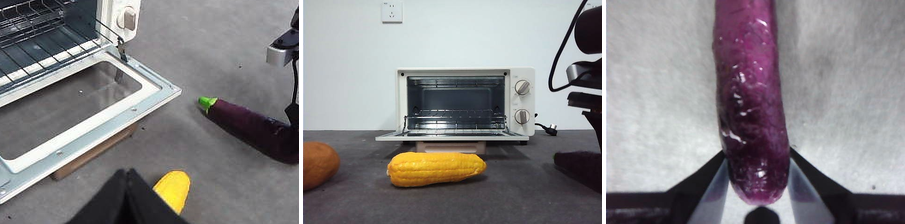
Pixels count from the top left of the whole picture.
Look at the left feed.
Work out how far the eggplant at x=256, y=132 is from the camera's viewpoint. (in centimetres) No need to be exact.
54 cm
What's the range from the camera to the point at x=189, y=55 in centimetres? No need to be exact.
71 cm
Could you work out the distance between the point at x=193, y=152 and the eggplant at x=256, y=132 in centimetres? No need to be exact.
9 cm
